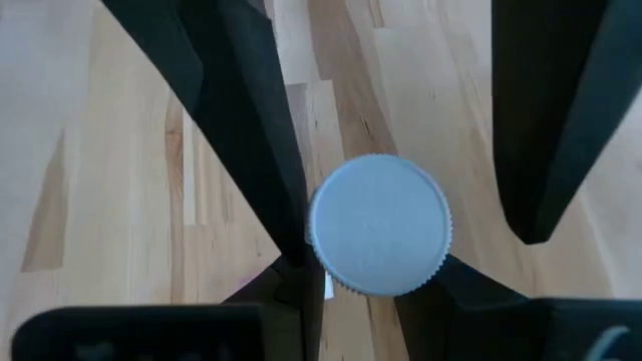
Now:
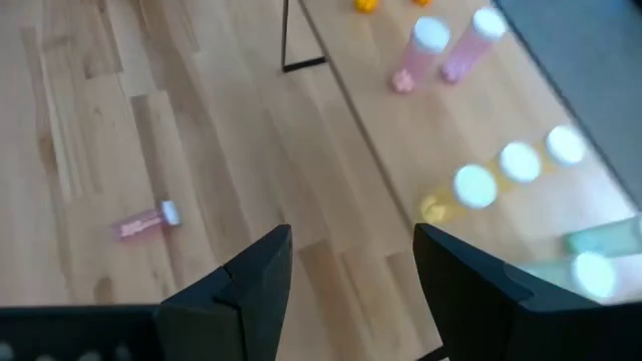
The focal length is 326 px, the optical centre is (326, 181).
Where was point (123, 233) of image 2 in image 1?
hidden
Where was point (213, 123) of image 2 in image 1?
[392, 139]
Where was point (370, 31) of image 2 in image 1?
out of view
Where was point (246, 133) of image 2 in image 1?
[440, 162]
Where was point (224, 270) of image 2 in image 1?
on the gripper
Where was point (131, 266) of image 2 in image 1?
hidden
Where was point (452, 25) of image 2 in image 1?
out of view
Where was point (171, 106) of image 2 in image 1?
[335, 104]
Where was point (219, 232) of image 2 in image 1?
[386, 316]
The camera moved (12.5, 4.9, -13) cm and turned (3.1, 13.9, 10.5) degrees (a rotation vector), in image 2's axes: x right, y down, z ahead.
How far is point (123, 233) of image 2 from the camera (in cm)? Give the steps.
In image 1: hidden, so can't triangulate
Depth by eye ≈ 34.4 cm
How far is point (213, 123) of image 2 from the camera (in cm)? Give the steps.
In image 1: (392, 139)
Lens distortion: small
Corrected for the turn = (392, 139) rotated by (-3.1, -13.9, -10.5) degrees = (305, 153)
Shift in x = 305 - 213 = 92 px
Pixels from centre = 305 - 326 = -21 px
Depth = (focal length · move right - pixels from centre · move ahead) / shift = (326 · 12.5 - (-21) · (-13)) / 92 = (4075 - 273) / 92 = 3802 / 92 = 41.3 cm
